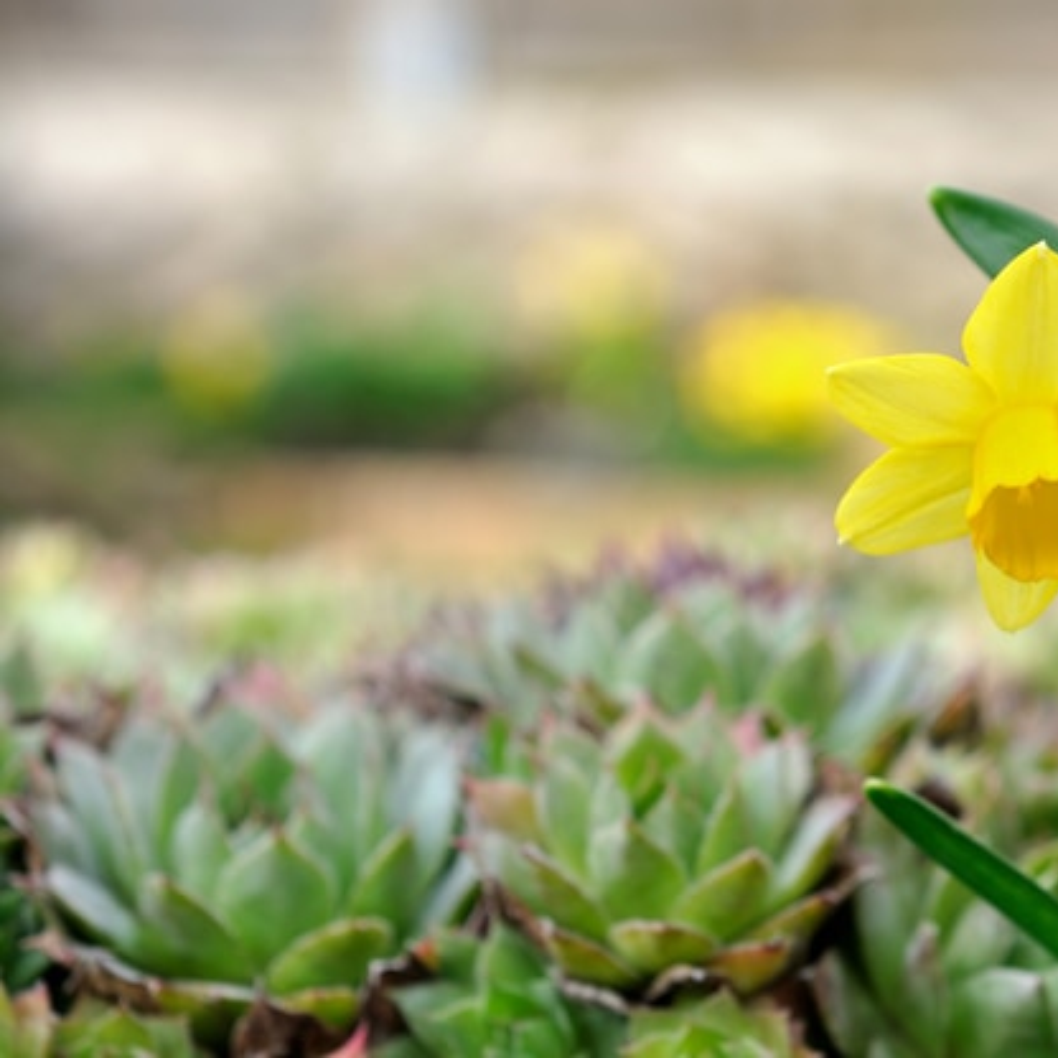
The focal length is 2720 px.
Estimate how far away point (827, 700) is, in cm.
50.8
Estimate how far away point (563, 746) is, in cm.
45.3
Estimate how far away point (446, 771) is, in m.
0.468
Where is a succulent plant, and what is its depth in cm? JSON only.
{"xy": [685, 654], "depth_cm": 50.5}
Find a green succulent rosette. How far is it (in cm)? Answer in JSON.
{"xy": [247, 860], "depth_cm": 43.7}
